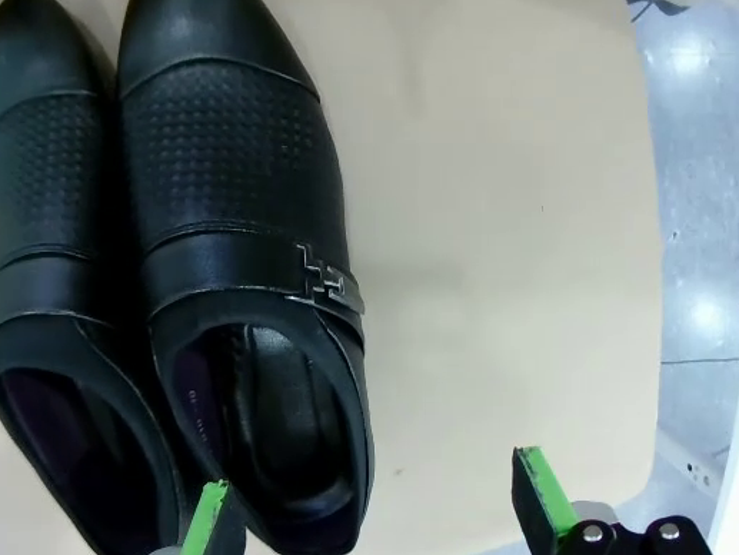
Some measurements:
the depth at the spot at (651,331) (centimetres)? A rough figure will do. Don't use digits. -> Twenty-nine centimetres.
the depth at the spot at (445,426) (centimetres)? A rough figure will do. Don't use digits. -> Twenty-nine centimetres.
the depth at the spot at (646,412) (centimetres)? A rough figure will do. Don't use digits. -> Thirty-one centimetres.
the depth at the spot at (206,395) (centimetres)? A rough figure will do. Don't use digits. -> Nineteen centimetres.
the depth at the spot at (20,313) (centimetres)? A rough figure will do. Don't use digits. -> Fifteen centimetres.
